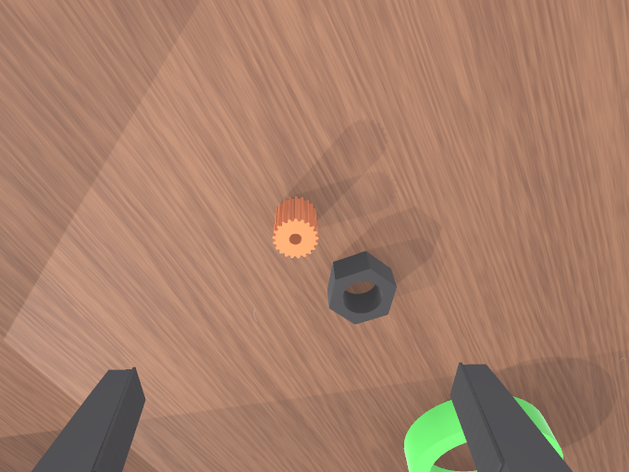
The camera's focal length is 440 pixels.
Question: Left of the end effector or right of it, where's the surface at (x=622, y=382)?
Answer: The surface at (x=622, y=382)? right.

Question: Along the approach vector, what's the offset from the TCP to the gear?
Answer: Approx. 8.3 centimeters.

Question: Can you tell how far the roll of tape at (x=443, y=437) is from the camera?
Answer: That's 28.0 centimeters.

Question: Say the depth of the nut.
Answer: It's 24.3 centimeters away.

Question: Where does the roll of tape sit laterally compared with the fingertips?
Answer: From here, 9.4 centimeters to the right.

